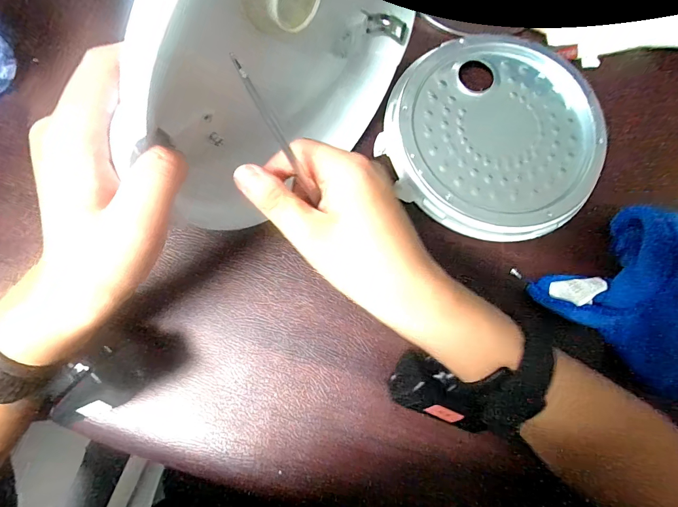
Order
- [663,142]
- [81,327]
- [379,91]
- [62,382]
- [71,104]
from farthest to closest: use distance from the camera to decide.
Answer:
[663,142] → [379,91] → [62,382] → [81,327] → [71,104]

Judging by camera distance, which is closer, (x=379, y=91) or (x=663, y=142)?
(x=379, y=91)

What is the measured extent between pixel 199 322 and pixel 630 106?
0.520 m

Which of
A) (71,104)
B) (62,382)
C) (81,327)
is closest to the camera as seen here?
(71,104)

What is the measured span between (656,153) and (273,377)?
0.464 meters

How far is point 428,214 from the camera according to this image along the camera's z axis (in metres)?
0.326

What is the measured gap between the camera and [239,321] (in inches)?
11.85

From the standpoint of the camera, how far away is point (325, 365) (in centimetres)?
29.7

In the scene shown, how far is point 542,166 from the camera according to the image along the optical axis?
0.330m

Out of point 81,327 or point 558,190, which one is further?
point 558,190

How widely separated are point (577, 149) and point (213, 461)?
1.321ft

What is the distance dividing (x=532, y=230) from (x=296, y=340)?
22.2cm

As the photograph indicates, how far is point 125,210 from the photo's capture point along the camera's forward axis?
0.165 m

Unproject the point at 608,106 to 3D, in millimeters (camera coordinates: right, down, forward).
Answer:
(322, -175, 442)

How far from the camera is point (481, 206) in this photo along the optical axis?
1.046ft

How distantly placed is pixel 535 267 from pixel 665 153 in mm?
233

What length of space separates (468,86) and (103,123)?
1.002 feet

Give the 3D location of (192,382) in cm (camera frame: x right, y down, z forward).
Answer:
(-11.5, 10.1, 29.0)

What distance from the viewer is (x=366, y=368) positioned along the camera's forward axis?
299 mm

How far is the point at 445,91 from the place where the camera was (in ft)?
1.120

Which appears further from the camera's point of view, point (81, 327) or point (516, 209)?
point (516, 209)

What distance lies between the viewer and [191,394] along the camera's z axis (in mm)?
288

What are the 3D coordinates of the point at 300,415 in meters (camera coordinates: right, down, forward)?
(-0.030, 0.126, 0.288)
